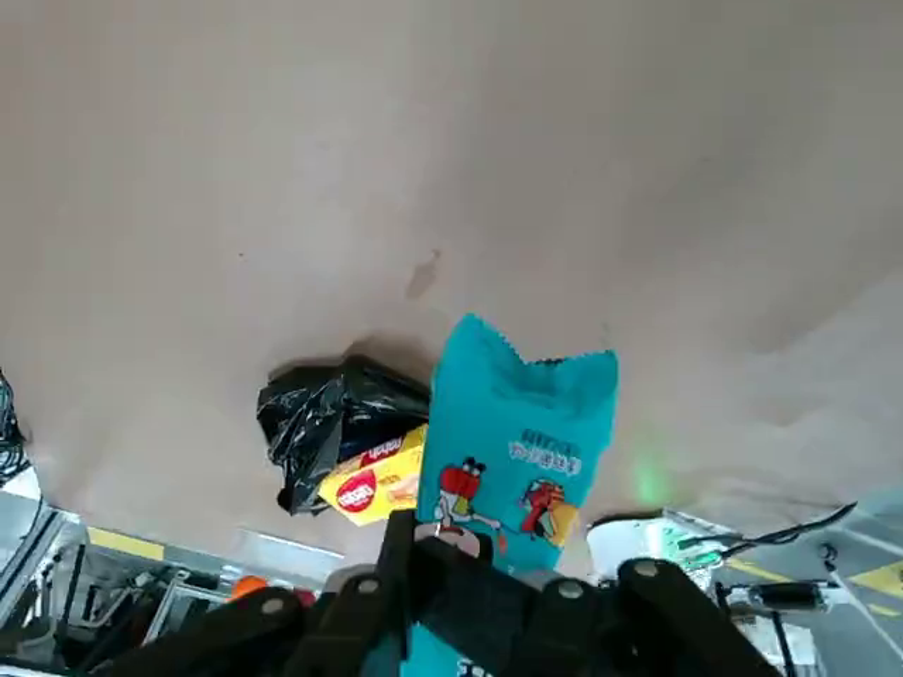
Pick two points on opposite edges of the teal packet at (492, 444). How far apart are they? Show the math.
True span: about 4.3 cm
Edge pixels: (429, 428), (594, 471)
Span in the image = sqrt((594 - 429)^2 + (471 - 428)^2) = 171 px
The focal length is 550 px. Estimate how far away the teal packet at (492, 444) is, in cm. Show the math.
Depth = focal length * true span / span in the image = 550 * 4.3 / 171 = 13.8 cm
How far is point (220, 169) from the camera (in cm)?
50.0
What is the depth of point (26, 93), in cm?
46.8
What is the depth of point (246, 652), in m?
0.093
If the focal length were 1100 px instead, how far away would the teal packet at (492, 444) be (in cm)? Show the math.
Depth = focal length * true span / span in the image = 1100 * 4.3 / 171 = 27.7 cm
